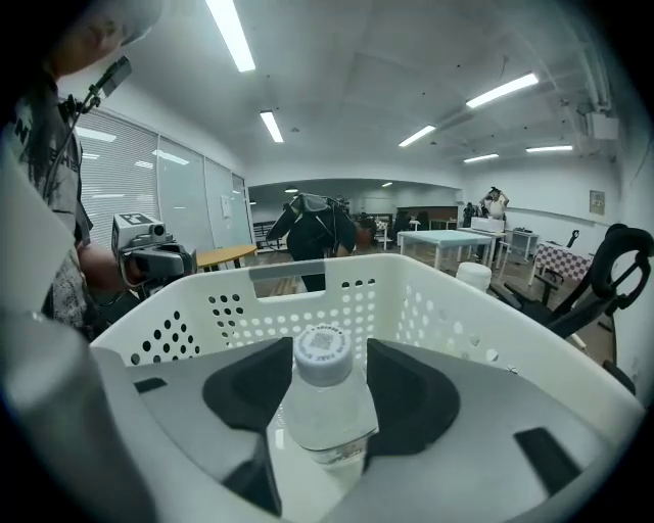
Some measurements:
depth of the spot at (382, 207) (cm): 523.2
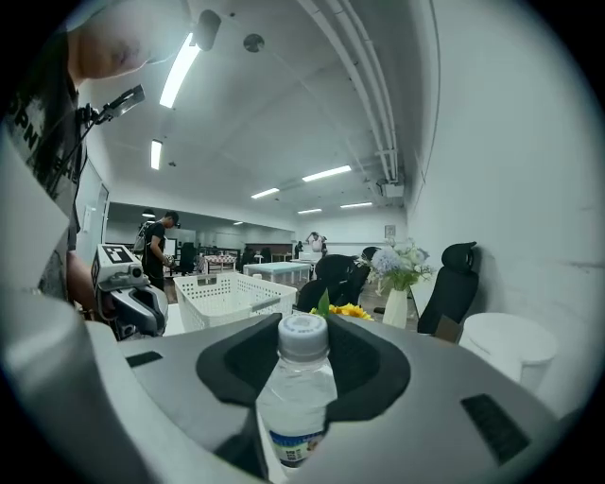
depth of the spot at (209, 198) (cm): 445.0
